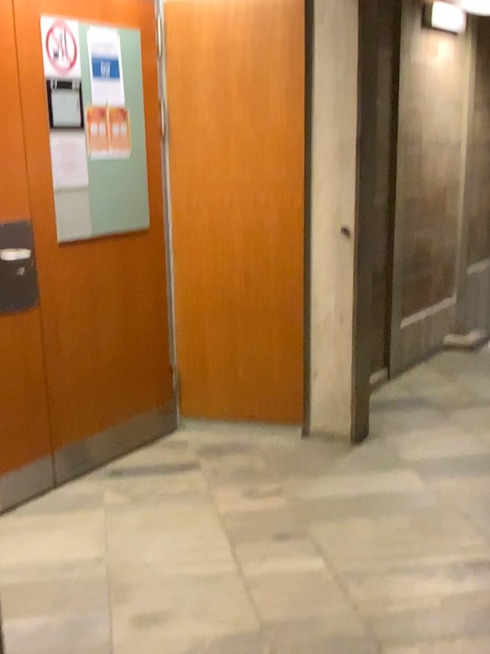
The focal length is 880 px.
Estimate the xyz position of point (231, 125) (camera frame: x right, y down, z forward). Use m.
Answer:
(-0.06, -0.93, 4.16)

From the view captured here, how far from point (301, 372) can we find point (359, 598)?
1.57 metres

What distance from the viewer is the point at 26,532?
338cm

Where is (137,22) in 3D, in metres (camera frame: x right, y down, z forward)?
(-0.49, -1.36, 4.03)

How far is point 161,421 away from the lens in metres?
4.45

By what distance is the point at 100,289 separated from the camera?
13.0 feet

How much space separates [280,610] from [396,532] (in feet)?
2.48

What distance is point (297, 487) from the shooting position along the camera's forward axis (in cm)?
382

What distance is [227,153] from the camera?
13.7 ft

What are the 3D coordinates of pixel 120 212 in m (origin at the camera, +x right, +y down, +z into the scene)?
(-0.57, -0.53, 4.03)

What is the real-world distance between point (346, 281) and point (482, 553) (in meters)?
1.51

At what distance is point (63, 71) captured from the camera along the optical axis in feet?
12.0

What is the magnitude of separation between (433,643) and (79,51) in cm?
269

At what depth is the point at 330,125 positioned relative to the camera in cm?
399

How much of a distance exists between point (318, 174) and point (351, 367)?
941 millimetres

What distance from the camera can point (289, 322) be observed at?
424 cm

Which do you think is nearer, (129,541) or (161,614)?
(161,614)

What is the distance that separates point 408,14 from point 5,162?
2721mm

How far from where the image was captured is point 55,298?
3683mm
